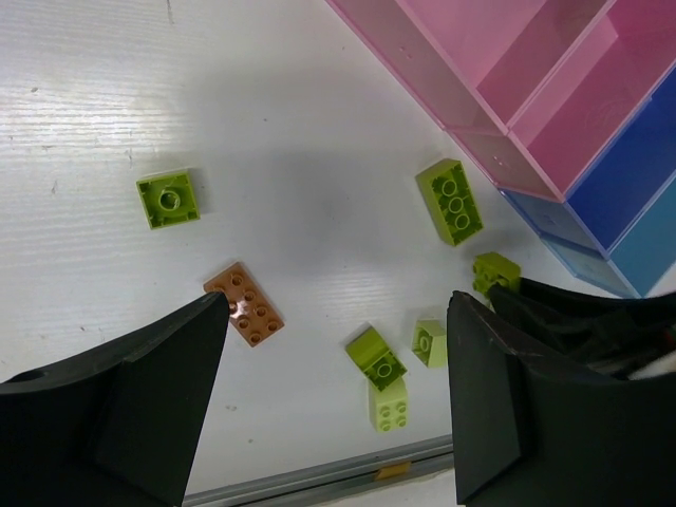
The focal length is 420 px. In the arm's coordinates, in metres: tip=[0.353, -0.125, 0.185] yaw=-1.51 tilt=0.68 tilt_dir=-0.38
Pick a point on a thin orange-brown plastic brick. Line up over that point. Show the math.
Thin orange-brown plastic brick: pixel (255, 317)
Spot straight below the gripper: (254, 219)
Error right in the picture ≈ -0.004 m
Error up in the picture ≈ -0.075 m
Picture right, in the arm's axes = (cos(yaw), sin(yaw)) = (cos(-1.51), sin(-1.51)) = (0.061, -0.998)
Picture up, in the arm's axes = (-sin(yaw), cos(yaw)) = (0.998, 0.061)
Move = error right × picture right + error up × picture up = -0.004 × (0.061, -0.998) + (-0.075) × (0.998, 0.061) = (-0.075, -0.001) m
Target = tip + move = (0.353, -0.125) + (-0.075, -0.001) = (0.278, -0.126) m
Length of the move = √((-0.075)² + (-0.001)²) = 0.075 m
Already lined up (within 0.02 m)? 0.075 ≥ 0.02, so no
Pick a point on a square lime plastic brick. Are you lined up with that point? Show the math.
Square lime plastic brick: pixel (167, 195)
Spot straight below the gripper: (254, 219)
Error right in the picture ≈ -0.057 m
Error up in the picture ≈ 0.021 m
Picture right, in the arm's axes = (cos(yaw), sin(yaw)) = (cos(-1.51), sin(-1.51)) = (0.061, -0.998)
Picture up, in the arm's axes = (-sin(yaw), cos(yaw)) = (0.998, 0.061)
Move = error right × picture right + error up × picture up = -0.057 × (0.061, -0.998) + 0.021 × (0.998, 0.061) = (0.017, 0.058) m
Target = tip + move = (0.353, -0.125) + (0.017, 0.058) = (0.370, -0.067) m
Length of the move = √(0.017² + 0.058²) = 0.060 m
Lined up (within 0.02 m)? 0.060 ≥ 0.02, so no
